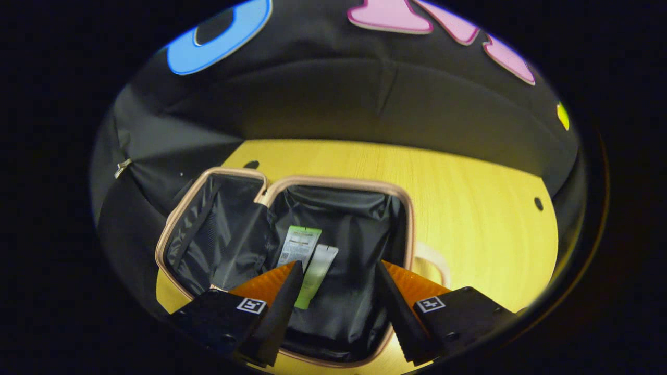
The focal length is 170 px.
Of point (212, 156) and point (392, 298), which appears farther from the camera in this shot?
point (212, 156)

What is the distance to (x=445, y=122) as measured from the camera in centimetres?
25.6

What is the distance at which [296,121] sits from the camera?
0.358 m

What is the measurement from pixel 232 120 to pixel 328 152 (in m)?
0.296

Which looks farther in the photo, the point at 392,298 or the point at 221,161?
the point at 221,161

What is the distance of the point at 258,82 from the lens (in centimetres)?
23.7

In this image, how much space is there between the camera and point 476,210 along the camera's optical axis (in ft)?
0.853

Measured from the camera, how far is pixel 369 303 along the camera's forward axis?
18.1 centimetres

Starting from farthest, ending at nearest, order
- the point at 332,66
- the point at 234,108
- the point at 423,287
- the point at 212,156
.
1. the point at 212,156
2. the point at 234,108
3. the point at 332,66
4. the point at 423,287

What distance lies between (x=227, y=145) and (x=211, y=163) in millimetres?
98

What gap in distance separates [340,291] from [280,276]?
0.135 metres

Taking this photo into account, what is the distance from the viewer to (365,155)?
39.7 centimetres

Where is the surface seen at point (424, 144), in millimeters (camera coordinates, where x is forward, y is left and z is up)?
(339, -216, 129)

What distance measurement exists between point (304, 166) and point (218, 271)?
314mm

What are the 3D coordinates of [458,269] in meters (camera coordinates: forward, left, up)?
(0.195, -0.211, -0.148)

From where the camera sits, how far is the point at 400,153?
0.390 meters

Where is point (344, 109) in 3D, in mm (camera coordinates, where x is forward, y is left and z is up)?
(298, -20, 189)

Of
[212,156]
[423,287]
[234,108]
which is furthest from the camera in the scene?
[212,156]

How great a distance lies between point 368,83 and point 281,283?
32.6 centimetres

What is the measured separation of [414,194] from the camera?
309 mm

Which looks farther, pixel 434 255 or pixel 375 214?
pixel 375 214

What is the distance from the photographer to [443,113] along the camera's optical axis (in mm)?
237

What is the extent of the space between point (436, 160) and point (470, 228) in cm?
21.3
